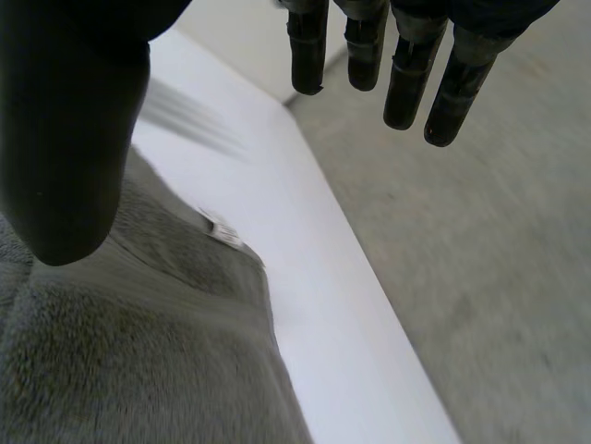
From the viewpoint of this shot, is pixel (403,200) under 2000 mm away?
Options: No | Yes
Yes
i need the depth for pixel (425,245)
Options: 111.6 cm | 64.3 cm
64.3 cm
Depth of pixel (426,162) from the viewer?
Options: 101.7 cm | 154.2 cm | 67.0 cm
67.0 cm
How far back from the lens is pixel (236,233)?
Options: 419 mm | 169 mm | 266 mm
419 mm
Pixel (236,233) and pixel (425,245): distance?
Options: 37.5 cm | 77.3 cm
37.5 cm
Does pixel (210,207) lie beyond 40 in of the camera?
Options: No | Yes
No
